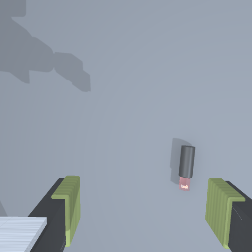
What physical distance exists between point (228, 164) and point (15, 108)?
0.311 metres

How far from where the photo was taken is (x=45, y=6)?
0.993ft

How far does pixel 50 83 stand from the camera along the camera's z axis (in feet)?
0.991

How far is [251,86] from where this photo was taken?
220 millimetres

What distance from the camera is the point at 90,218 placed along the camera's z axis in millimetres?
285

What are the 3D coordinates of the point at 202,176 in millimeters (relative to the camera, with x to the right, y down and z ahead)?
(88, 58, 237)

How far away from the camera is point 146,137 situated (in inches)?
10.14

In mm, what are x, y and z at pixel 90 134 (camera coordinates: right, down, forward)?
(-48, 11, 282)

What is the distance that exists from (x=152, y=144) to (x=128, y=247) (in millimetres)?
139

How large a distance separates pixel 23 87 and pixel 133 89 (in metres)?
0.178

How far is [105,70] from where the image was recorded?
274 mm

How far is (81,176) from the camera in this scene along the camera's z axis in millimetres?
288

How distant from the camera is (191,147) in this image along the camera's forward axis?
230 mm

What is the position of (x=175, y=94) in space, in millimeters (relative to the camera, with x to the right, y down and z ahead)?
(59, -38, 245)

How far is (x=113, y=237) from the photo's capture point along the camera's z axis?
10.79 inches
